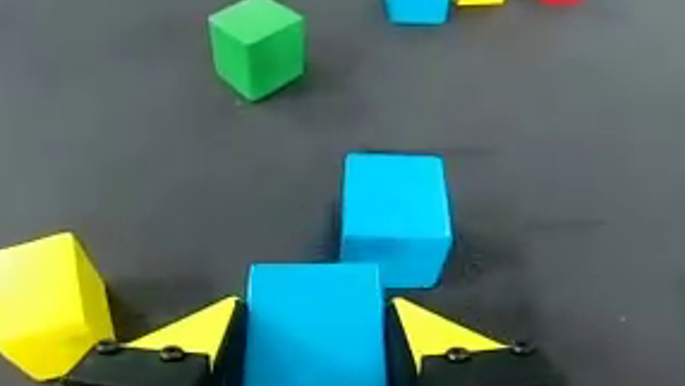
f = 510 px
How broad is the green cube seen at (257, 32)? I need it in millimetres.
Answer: 41 millimetres.
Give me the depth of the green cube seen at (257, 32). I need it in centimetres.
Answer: 20.0 centimetres.
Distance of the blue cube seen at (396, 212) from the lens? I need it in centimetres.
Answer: 13.9 centimetres.
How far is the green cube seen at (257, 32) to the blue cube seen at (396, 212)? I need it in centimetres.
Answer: 9.9 centimetres.
